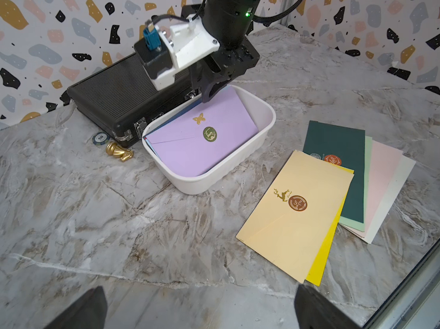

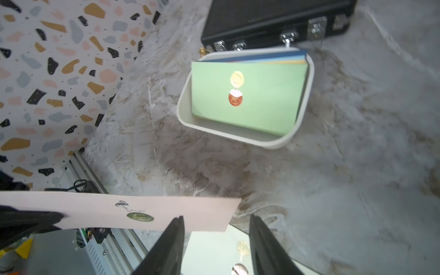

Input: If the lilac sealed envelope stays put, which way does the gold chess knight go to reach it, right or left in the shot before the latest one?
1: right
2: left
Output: 1: right
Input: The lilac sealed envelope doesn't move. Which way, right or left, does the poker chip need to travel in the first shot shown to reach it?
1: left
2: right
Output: 2: right
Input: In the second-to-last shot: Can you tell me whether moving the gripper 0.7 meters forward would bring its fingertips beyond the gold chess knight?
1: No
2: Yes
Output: 2: Yes
